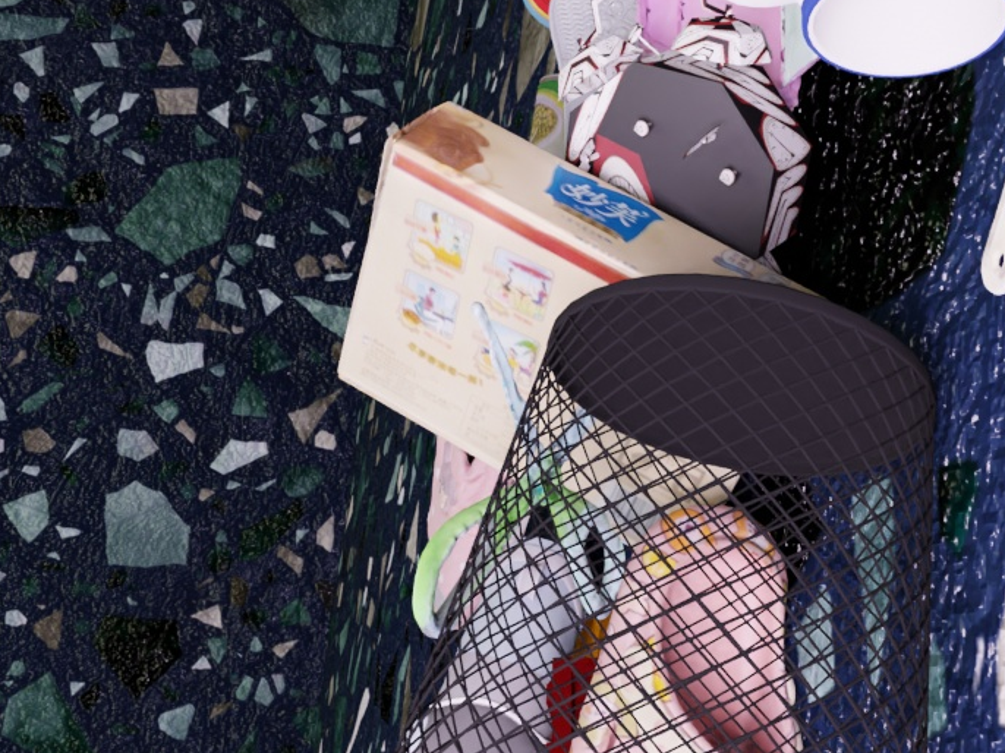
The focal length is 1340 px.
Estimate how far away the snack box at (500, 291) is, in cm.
64.5
